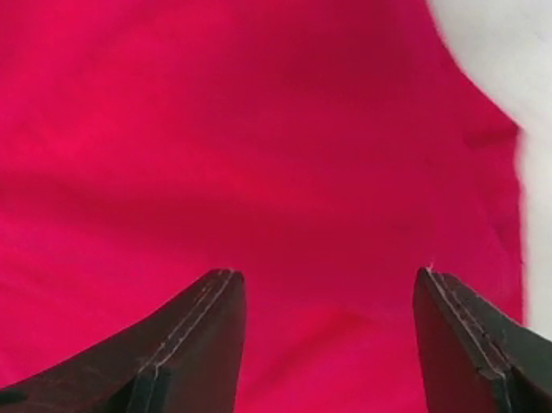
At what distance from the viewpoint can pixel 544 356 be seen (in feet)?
0.283

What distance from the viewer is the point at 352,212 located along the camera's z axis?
23.6cm

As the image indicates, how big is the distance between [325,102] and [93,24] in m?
0.082

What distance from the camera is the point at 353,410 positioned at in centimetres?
27.0

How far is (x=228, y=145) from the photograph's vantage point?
22.7 centimetres

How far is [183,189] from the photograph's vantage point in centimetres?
23.2

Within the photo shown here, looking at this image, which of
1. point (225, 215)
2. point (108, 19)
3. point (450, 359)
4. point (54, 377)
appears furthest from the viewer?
point (225, 215)

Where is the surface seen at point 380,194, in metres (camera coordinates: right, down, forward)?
(0.040, -0.005, 0.234)

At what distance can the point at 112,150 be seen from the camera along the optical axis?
0.227 meters

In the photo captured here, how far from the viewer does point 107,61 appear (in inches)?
8.58

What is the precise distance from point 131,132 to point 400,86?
9.6cm

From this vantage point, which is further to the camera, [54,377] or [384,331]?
[384,331]

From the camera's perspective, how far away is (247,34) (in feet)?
0.700

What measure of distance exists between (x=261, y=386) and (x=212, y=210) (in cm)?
8.0

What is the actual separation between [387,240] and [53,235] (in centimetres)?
12.7

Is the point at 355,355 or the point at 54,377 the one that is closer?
the point at 54,377

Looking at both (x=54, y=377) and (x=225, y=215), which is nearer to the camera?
(x=54, y=377)

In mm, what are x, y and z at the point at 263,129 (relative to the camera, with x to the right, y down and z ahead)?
(-4, -28, 225)

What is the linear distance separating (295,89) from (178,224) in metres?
0.066

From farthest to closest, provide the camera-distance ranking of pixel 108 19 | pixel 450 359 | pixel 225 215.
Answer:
pixel 225 215
pixel 108 19
pixel 450 359

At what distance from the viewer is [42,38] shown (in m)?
0.211

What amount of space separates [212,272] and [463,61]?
0.421 feet

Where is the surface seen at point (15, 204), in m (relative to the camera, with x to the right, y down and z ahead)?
(-0.095, -0.001, 0.238)
